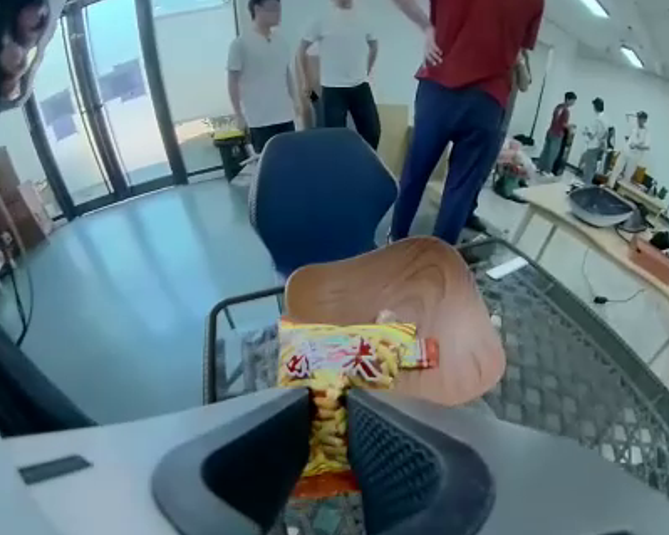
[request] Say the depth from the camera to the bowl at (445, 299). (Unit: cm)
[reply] Close to 33.2 cm.
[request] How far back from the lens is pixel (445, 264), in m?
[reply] The camera is 0.341 m from pixel (445, 264).
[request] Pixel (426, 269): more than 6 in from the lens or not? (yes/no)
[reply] Yes.
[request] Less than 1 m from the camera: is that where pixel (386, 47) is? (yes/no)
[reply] No.
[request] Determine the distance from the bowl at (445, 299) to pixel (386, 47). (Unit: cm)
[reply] I'd say 363.7 cm.
